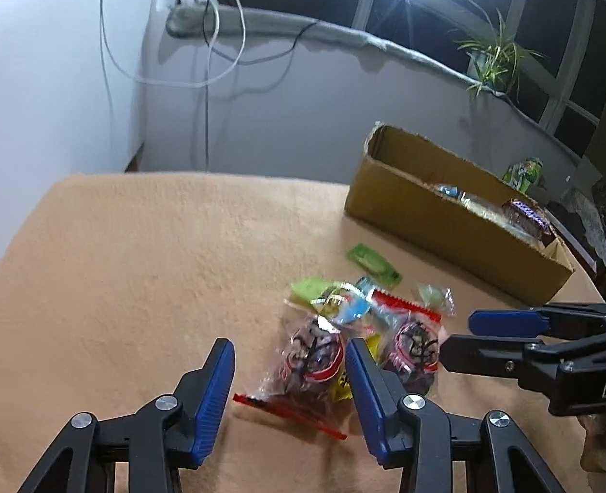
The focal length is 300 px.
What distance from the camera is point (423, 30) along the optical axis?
571 millimetres

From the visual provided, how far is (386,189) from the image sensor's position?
0.801ft

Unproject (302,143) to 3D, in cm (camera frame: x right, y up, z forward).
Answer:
(-0.1, 24.9, 68.8)

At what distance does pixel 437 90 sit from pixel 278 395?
0.78 metres

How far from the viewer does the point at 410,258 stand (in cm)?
25.4

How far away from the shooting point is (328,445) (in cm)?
12.1

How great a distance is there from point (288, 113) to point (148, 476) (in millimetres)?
688

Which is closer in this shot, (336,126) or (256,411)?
(256,411)

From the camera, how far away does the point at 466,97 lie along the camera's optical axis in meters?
0.65

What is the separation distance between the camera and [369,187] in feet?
0.82

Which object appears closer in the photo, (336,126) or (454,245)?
(454,245)

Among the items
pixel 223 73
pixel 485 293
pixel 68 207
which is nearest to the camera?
pixel 68 207

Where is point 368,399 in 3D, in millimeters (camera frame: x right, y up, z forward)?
(20, -44, 76)

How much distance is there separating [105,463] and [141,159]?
2.358ft

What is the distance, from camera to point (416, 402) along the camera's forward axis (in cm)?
6.9

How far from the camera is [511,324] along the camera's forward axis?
0.512 ft

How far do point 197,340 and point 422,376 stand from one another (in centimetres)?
12.2

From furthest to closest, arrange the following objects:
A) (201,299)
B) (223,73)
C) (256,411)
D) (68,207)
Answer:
(223,73) > (68,207) > (201,299) > (256,411)

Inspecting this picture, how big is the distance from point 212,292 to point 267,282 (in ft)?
0.12

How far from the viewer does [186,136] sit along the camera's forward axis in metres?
0.62

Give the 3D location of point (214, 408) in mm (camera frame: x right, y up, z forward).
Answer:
(-28, -50, 80)

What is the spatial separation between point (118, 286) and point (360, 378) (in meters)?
0.16
